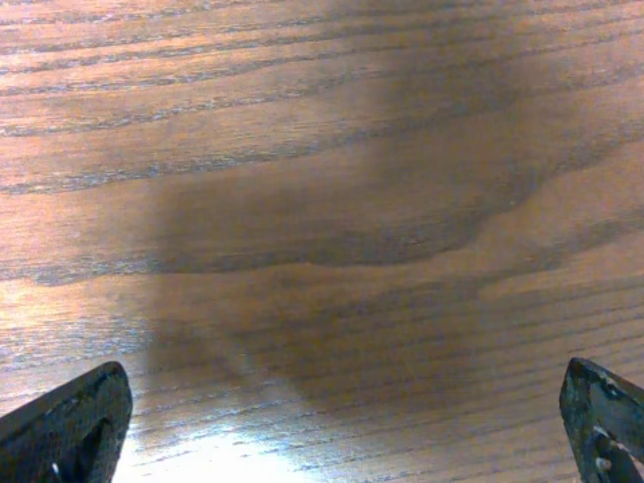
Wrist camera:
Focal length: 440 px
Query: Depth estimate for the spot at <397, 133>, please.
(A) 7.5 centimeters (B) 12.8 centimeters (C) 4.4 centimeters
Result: (B)
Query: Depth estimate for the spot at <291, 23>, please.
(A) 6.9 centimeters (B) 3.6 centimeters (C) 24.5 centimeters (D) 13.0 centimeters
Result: (D)
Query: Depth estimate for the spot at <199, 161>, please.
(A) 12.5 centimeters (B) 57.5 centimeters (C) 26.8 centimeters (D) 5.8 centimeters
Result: (A)
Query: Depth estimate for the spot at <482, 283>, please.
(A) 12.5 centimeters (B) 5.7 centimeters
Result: (A)
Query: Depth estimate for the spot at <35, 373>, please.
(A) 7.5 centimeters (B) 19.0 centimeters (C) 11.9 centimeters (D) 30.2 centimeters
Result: (C)
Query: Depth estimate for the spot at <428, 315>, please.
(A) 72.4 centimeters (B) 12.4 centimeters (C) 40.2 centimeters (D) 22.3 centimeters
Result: (B)
